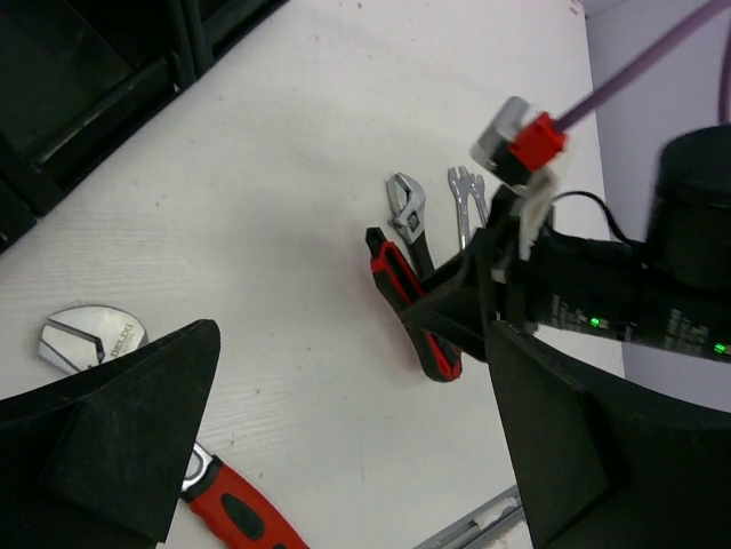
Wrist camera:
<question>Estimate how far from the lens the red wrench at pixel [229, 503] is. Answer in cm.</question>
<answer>Approximately 26.9 centimeters</answer>
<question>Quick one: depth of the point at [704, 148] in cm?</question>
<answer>Approximately 18.7 centimeters</answer>
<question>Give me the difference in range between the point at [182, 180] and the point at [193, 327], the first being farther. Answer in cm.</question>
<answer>Approximately 14.9 centimeters</answer>
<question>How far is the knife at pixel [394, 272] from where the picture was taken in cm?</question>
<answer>Approximately 34.3 centimeters</answer>
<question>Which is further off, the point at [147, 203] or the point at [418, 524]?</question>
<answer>The point at [418, 524]</answer>
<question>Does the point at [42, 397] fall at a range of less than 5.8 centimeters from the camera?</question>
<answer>No</answer>
